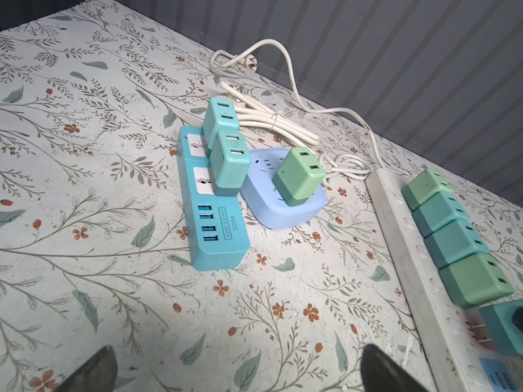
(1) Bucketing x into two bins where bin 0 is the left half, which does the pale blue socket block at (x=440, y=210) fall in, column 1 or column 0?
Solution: column 1
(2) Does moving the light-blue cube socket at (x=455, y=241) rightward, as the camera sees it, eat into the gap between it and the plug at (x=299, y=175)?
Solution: no
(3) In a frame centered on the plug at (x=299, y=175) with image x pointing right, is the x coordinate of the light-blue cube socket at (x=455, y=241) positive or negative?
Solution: positive
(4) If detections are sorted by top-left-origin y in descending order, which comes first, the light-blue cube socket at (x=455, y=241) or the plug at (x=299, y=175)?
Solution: the light-blue cube socket
